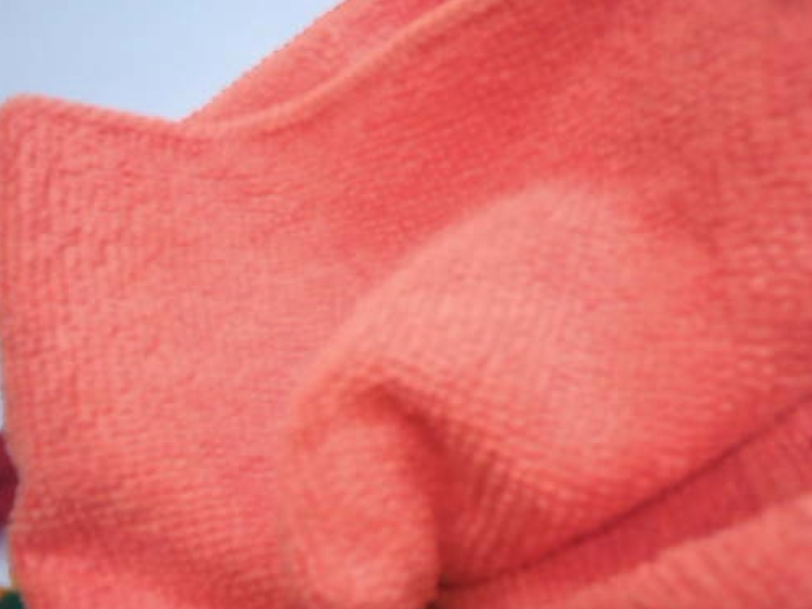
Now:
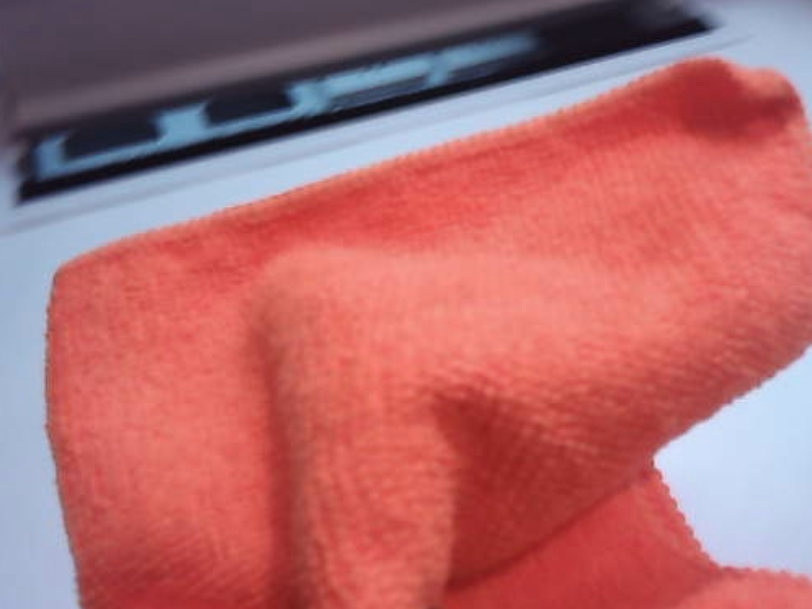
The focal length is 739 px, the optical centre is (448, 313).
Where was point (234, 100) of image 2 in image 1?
out of view
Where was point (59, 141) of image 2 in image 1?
out of view
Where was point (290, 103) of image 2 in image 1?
out of view
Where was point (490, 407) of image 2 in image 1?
moved
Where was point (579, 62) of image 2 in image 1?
out of view
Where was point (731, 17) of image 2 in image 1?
out of view
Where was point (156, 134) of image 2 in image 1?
out of view
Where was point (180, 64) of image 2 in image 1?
out of view
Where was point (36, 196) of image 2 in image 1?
out of view
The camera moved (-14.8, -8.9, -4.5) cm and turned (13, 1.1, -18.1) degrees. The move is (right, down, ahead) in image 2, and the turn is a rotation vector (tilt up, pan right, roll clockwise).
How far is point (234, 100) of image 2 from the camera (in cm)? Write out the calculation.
Match in image 1: out of view, so can't triangulate
Estimated depth ≈ 36.8 cm
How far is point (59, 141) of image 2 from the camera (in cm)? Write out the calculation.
Match in image 1: out of view, so can't triangulate
Estimated depth ≈ 34.3 cm
